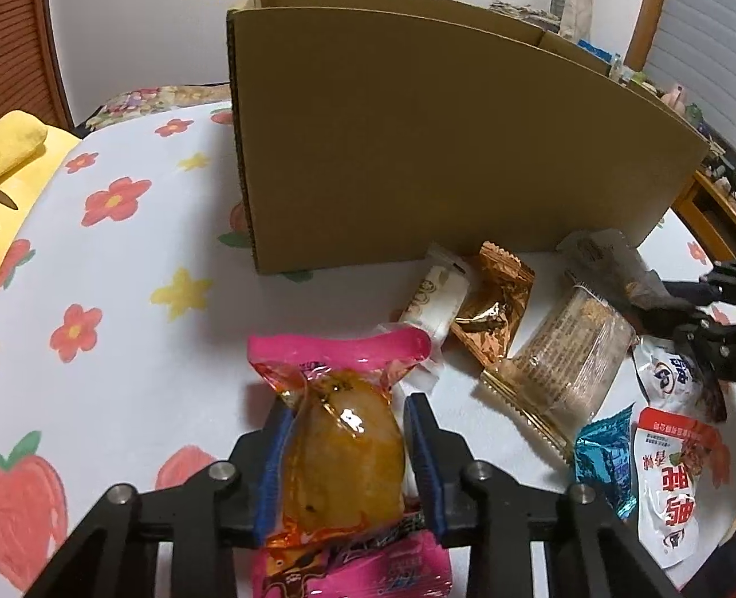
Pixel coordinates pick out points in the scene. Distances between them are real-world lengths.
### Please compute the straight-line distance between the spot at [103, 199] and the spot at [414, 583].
0.283 m or so.

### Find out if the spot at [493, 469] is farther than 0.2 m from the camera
No

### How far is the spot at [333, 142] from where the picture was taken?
The spot at [333, 142] sits about 0.116 m away.

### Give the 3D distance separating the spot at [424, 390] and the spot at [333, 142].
~0.104 m

